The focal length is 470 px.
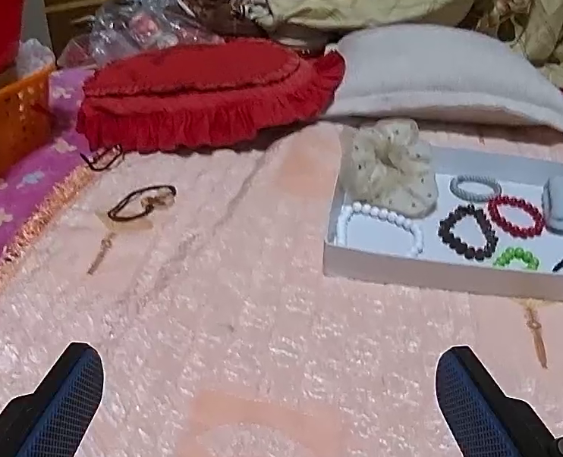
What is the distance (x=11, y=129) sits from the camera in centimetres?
57.7

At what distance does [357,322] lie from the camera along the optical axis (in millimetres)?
338

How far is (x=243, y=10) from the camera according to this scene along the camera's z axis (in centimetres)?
100.6

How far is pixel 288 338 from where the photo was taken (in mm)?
327

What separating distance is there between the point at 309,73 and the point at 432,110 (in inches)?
7.05

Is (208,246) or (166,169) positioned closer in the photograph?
(208,246)

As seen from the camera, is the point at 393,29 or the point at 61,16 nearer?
the point at 393,29

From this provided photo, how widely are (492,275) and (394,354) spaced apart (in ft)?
0.358

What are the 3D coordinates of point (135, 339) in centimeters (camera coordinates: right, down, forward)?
(-10.7, 8.2, 32.6)

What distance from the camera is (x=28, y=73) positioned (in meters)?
0.579

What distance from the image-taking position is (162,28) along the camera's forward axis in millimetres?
1002

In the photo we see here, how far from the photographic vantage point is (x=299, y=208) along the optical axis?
1.524 feet

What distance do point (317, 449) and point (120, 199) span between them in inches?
13.82

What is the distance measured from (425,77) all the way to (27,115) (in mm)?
567

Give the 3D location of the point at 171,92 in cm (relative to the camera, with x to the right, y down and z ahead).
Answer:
(-14.0, -17.6, 57.2)

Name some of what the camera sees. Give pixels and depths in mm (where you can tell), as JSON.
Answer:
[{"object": "pink quilted bedspread", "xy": [199, 329], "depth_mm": 335}, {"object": "dark hair tie", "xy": [139, 201]}]

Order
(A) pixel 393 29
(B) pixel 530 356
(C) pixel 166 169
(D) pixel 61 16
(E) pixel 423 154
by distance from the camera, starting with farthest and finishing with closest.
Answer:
(D) pixel 61 16 → (A) pixel 393 29 → (C) pixel 166 169 → (E) pixel 423 154 → (B) pixel 530 356

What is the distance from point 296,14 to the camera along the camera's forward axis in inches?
38.40
